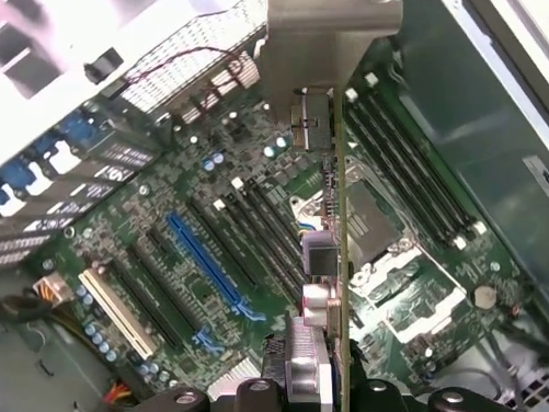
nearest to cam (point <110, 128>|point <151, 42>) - point <151, 42>
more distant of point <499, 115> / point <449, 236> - point <449, 236>
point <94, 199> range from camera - 344 millimeters
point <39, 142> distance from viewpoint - 240 millimeters
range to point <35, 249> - 349 millimeters
